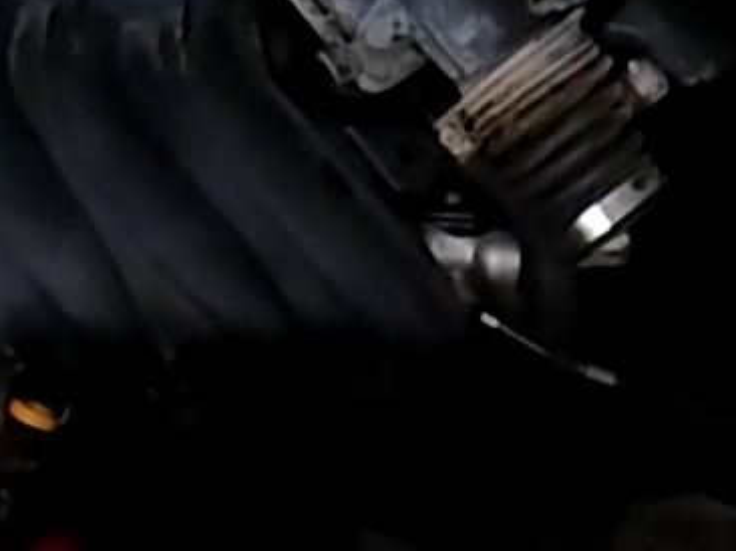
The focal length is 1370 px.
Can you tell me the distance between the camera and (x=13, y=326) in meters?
0.74

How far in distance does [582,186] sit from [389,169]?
11.8 cm

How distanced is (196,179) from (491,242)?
0.536 feet

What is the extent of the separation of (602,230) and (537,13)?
0.11 metres

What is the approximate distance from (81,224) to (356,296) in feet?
0.48

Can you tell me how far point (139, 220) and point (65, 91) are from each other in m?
0.08

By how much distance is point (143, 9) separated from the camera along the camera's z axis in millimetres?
735

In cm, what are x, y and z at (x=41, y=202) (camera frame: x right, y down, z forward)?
(-16.8, -3.9, 72.0)

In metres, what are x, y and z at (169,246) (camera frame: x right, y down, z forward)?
(-0.103, -0.016, 0.727)

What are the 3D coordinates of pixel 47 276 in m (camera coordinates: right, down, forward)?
(-0.166, -0.001, 0.727)

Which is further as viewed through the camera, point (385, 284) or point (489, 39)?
point (385, 284)

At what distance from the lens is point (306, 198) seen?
0.72 meters

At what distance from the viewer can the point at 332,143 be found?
730 millimetres

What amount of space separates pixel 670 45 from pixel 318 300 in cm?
22.6

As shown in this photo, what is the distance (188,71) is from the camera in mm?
728

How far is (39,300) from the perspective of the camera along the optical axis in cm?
73.8

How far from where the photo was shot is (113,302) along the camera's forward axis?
73.5cm

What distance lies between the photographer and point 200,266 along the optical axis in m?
0.73

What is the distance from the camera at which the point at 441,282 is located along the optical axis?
736 mm
